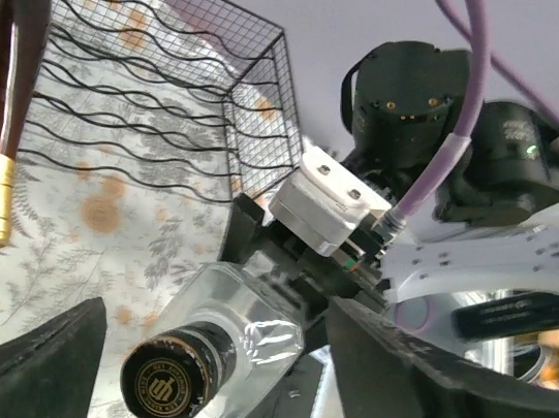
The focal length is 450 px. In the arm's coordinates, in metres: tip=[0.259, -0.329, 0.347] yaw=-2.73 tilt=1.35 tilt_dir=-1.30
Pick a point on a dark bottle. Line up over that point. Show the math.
Dark bottle: pixel (178, 368)
Going straight down, the gripper lands at: (190, 321)
Offset right in the image: about -0.012 m
Offset up in the image: about -0.021 m
Image right, in the arm's axes = (cos(yaw), sin(yaw)) = (cos(-2.73), sin(-2.73)) = (-0.916, -0.400)
Image up, in the arm's axes = (-sin(yaw), cos(yaw)) = (0.400, -0.916)
Move = offset right * image right + offset up * image up = -0.012 * (-0.916, -0.400) + (-0.021) * (0.400, -0.916) = (0.003, 0.024) m
Target = tip + move = (0.259, -0.329) + (0.003, 0.024) = (0.262, -0.305) m
Length of the move = sqrt(0.003^2 + 0.024^2) = 0.024 m
Lined up before the move (within 0.02 m)? 0.024 >= 0.02, so no
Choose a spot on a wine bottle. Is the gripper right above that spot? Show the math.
Wine bottle: pixel (208, 366)
Going straight down, the gripper lands at: (190, 321)
Offset right in the image: about -0.002 m
Offset up in the image: about -0.019 m
Image right, in the arm's axes = (cos(yaw), sin(yaw)) = (cos(-2.73), sin(-2.73)) = (-0.916, -0.400)
Image up, in the arm's axes = (-sin(yaw), cos(yaw)) = (0.400, -0.916)
Move = offset right * image right + offset up * image up = -0.002 * (-0.916, -0.400) + (-0.019) * (0.400, -0.916) = (-0.006, 0.018) m
Target = tip + move = (0.259, -0.329) + (-0.006, 0.018) = (0.253, -0.311) m
Length of the move = sqrt((-0.006)^2 + 0.018^2) = 0.019 m
Lined up (within 0.02 m)? 0.019 < 0.02, so yes
